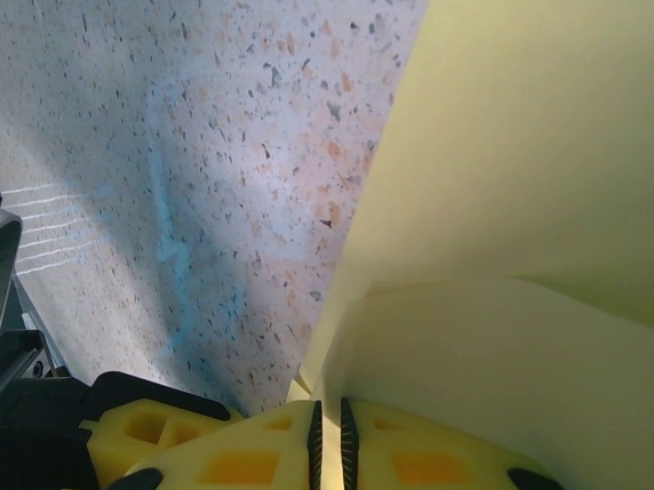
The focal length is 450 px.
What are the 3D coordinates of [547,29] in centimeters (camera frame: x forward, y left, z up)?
(5.0, -2.4, 2.4)

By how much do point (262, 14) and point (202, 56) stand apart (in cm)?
2.5

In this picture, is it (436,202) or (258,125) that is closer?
(436,202)

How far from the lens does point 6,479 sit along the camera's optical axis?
0.107 meters

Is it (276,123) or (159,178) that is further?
(159,178)

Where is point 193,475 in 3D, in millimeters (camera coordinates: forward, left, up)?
(61, 19, -32)

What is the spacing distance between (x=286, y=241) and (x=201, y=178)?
0.037 meters

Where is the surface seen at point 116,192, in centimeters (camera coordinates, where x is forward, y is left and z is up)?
(17.5, 8.3, 2.1)

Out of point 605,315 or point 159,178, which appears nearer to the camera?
point 605,315

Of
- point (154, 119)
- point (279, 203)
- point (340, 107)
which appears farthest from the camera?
point (154, 119)

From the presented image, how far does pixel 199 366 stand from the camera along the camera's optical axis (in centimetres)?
15.6

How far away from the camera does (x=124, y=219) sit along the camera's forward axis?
17.6 cm

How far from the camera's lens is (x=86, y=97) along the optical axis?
17.2cm

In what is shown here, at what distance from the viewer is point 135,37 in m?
0.127

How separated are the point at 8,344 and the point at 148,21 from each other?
0.105m

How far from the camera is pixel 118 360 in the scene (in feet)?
0.818

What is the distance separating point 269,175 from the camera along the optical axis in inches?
3.78

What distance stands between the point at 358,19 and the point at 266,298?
0.216ft

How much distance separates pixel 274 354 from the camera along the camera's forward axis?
0.114 m

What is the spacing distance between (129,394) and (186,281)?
0.038 m

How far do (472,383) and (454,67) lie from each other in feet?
0.149

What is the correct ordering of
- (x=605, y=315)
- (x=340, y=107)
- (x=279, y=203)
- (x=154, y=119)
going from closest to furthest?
(x=605, y=315) < (x=340, y=107) < (x=279, y=203) < (x=154, y=119)

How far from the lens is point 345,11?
2.74 inches
